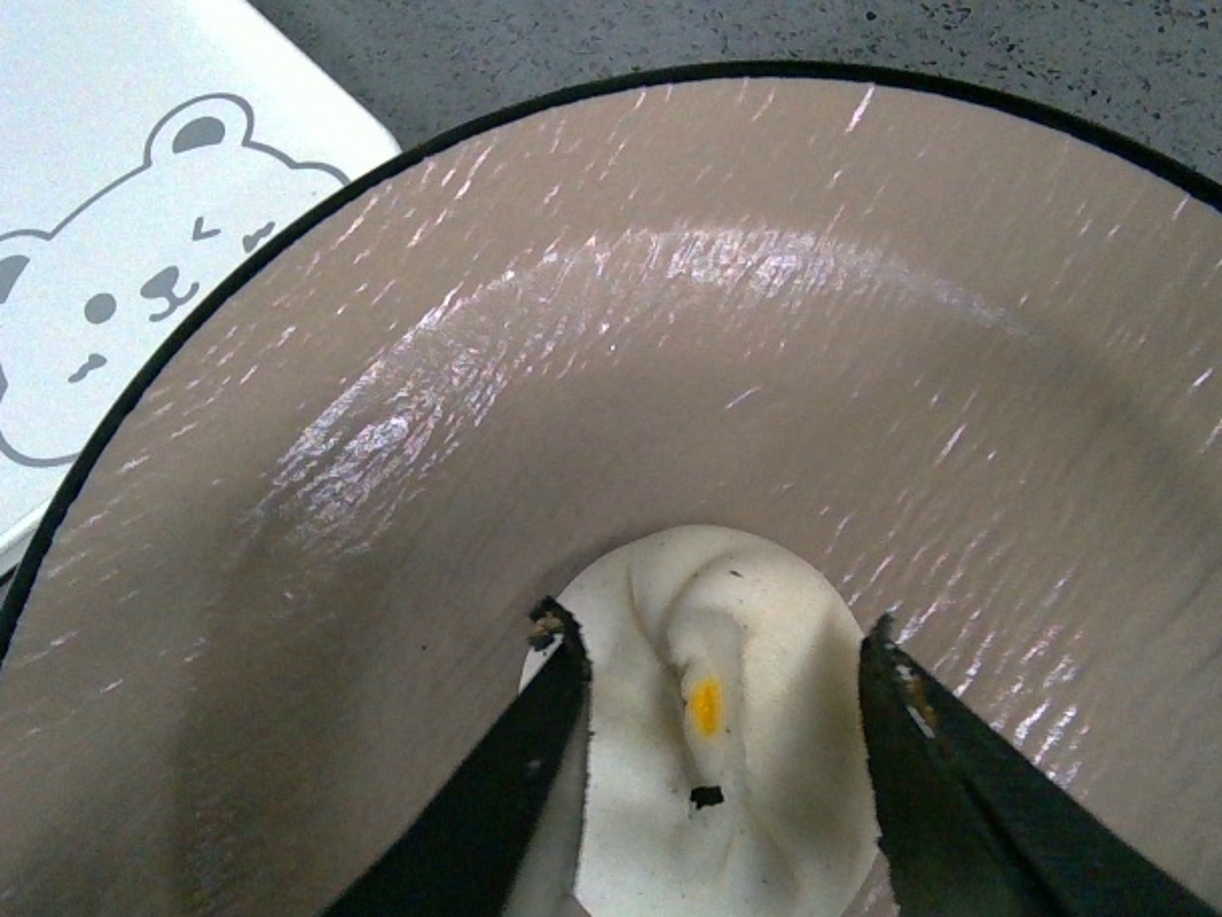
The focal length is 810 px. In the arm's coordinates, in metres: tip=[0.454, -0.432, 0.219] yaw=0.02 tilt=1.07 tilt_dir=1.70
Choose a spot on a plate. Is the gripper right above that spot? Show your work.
Plate: at (913, 330)
Going straight down, the gripper lands at: (712, 663)
Offset right in the image ≈ 0.035 m
Offset up in the image ≈ 0.060 m
Image right, in the arm's axes = (cos(yaw), sin(yaw)) = (cos(0.02), sin(0.02)) = (1.000, 0.020)
Image up, in the arm's axes = (-sin(yaw), cos(yaw)) = (-0.020, 1.000)
Move = offset right × image right + offset up × image up = 0.035 × (1.000, 0.020) + 0.060 × (-0.020, 1.000) = (0.034, 0.061) m
New position = tip + move = (0.454, -0.432) + (0.034, 0.061) = (0.488, -0.371) m
Length of the move = √(0.034² + 0.061²) = 0.070 m
Lined up (within 0.02 m)? 0.070 ≥ 0.02, so no
